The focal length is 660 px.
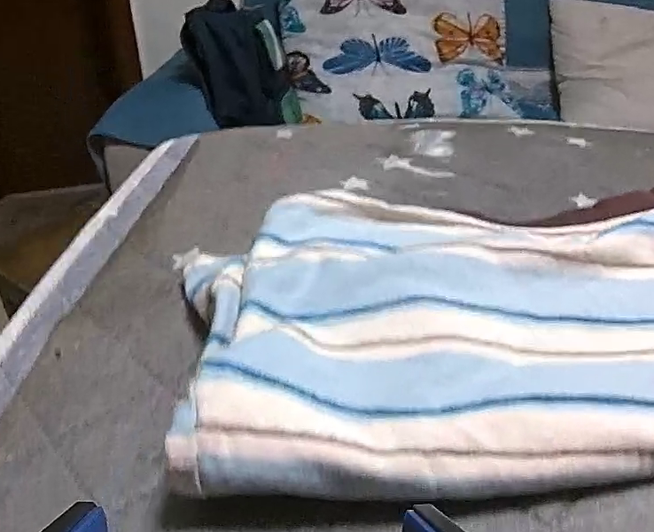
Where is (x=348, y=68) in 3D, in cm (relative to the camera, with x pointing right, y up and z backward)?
(6.1, 49.8, -162.8)

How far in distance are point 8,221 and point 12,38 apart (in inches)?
27.71

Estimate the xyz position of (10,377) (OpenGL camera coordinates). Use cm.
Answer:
(-14.8, -5.0, -28.3)

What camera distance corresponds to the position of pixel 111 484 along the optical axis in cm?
22.1

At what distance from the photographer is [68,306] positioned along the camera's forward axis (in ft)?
1.113

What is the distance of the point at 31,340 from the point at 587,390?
25.7 cm

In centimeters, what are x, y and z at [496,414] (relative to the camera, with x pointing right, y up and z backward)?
(5.5, -4.6, -20.5)

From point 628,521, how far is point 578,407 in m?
0.042

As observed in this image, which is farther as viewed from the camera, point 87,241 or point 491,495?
point 87,241

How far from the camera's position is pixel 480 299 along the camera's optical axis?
0.894 feet

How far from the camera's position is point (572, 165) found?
479 millimetres

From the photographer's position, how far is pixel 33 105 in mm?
2312

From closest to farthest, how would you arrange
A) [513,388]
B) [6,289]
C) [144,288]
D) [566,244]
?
[513,388] → [566,244] → [144,288] → [6,289]

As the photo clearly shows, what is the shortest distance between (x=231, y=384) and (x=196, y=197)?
0.905 ft

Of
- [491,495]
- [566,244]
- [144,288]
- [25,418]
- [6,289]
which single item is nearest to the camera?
[491,495]

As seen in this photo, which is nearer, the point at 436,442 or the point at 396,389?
the point at 436,442

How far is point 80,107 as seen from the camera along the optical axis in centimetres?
230.6

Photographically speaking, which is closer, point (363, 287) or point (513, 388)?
point (513, 388)

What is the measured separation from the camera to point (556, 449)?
0.643 feet

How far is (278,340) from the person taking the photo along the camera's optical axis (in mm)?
232

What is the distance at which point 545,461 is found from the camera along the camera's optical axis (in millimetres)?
195

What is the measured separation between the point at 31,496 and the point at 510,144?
0.440 m

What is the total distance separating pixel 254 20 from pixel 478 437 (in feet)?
4.147
